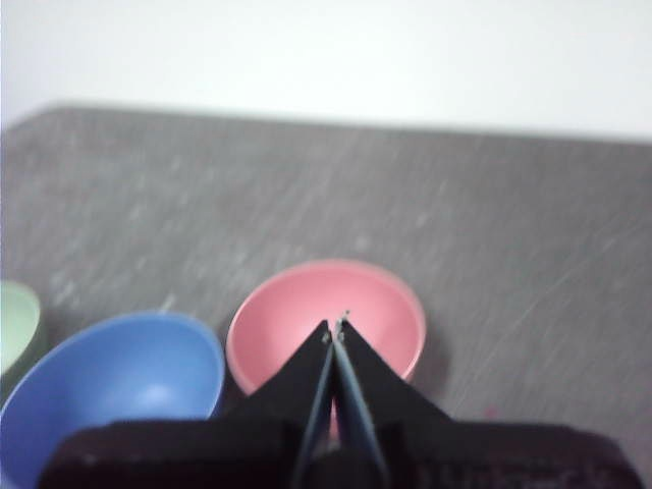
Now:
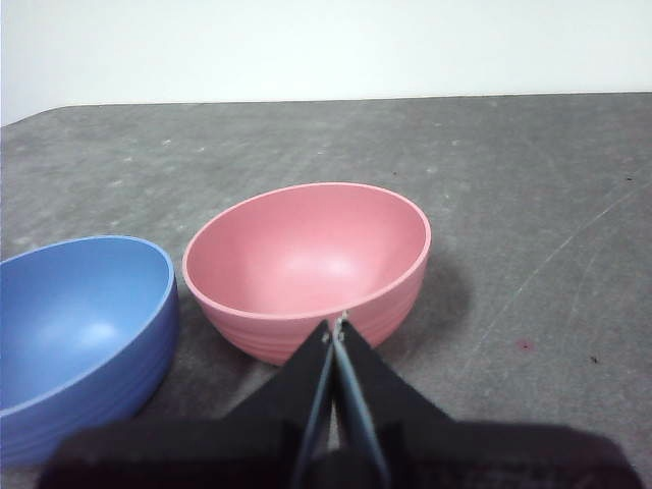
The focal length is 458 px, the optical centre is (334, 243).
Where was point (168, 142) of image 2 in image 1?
[177, 163]
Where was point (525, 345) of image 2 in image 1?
[489, 413]
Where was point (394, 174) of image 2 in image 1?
[389, 222]
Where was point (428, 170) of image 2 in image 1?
[419, 219]
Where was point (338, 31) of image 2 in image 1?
[338, 59]
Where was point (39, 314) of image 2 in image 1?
[103, 377]
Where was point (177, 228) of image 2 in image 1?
[199, 273]
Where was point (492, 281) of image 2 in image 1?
[468, 347]
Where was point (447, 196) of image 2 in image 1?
[435, 250]
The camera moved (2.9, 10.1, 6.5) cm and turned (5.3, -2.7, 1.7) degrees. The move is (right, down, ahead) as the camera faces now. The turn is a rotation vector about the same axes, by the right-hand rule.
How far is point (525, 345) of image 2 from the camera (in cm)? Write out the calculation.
Match in image 1: (489, 413)
Lens distortion: small
Without the rotation = (489, 413) rotated by (-5.3, 2.7, -1.7) degrees = (526, 461)
Disparity in y = 461 - 345 = 116 px
Pixels from centre = 461 - 243 = 218 px
Depth = (focal length × move down - pixels from centre × move ahead) / disparity = (458 × 10.1 - 218 × 6.5) / 116 = (4625.8 - 1417) / 116 = 3208.8 / 116 = 27.7 cm
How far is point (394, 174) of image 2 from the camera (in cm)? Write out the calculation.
Match in image 1: (389, 222)
Lens distortion: small
Without the rotation = (389, 222) rotated by (-5.3, 2.7, -1.7) degrees = (411, 262)
Disparity in y = 262 - 174 = 88 px
Pixels from centre = 262 - 243 = 19 px
Depth = (focal length × move down - pixels from centre × move ahead) / disparity = (458 × 10.1 - 19 × 6.5) / 88 = (4625.8 - 123.5) / 88 = 4502.3 / 88 = 51.2 cm
